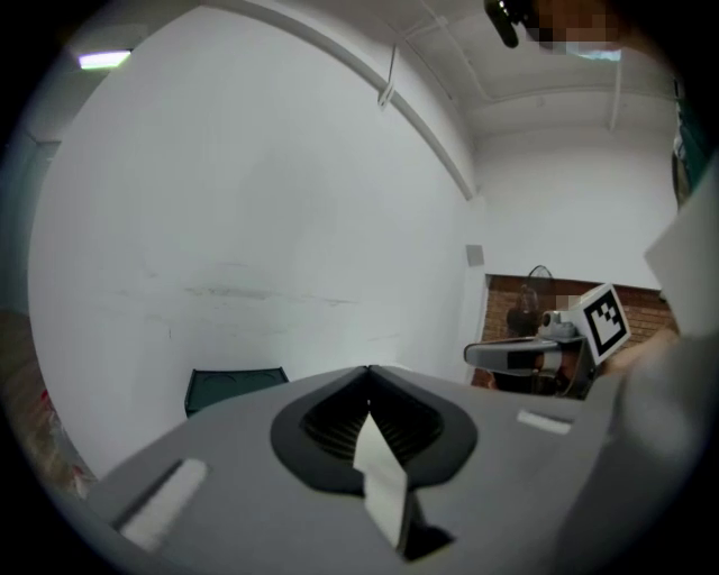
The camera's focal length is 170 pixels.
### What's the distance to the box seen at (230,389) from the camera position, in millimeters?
Around 296 mm.

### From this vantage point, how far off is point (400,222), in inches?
29 in from the camera.

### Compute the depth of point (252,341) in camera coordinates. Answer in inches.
Estimated at 15 in.

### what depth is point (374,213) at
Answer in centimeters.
It's about 62 cm away.

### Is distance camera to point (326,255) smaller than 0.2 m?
no

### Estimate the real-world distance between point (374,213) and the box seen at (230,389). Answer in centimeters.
~71 cm

